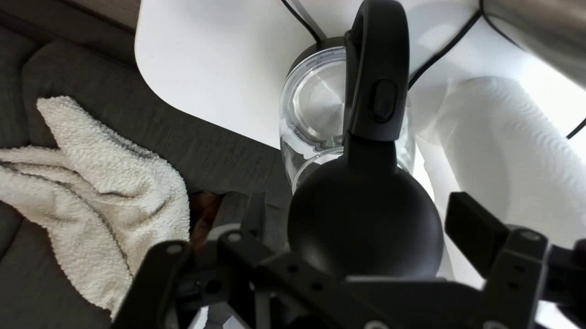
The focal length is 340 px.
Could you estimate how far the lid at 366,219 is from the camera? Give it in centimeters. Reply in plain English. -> The depth of the lid at 366,219 is 23 cm.
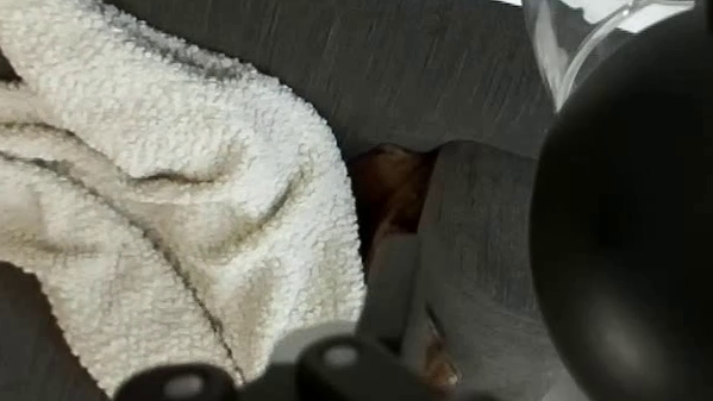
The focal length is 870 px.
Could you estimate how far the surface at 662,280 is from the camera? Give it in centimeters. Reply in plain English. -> The depth of the surface at 662,280 is 17 cm.
